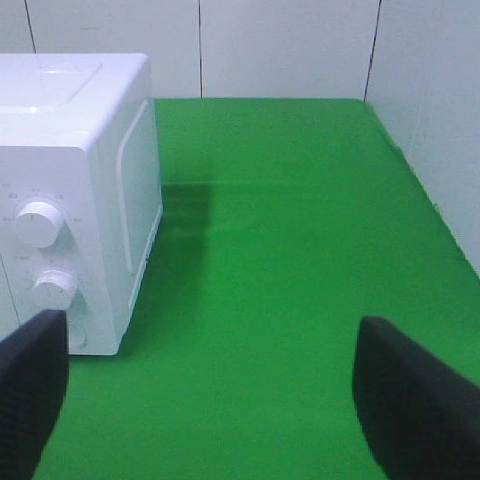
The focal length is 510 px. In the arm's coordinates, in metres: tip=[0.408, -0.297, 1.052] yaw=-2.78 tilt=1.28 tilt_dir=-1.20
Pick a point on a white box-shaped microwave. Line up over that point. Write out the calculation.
White box-shaped microwave: pixel (26, 195)
Going straight down, the gripper lands: below the picture
Error right in the picture ~ -0.155 m
Error up in the picture ~ 0.279 m
Picture right, in the arm's axes = (cos(yaw), sin(yaw)) = (cos(-2.78), sin(-2.78)) = (-0.935, -0.354)
Picture up, in the arm's axes = (-sin(yaw), cos(yaw)) = (0.354, -0.935)
Move = error right * picture right + error up * picture up = -0.155 * (-0.935, -0.354) + 0.279 * (0.354, -0.935) = (0.244, -0.206) m
New position = tip + move = (0.408, -0.297) + (0.244, -0.206) = (0.652, -0.503) m
Distance to move = sqrt(0.244**2 + (-0.206)**2) = 0.319 m
Lined up before moving (within 0.02 m)? 0.319 >= 0.02, so no
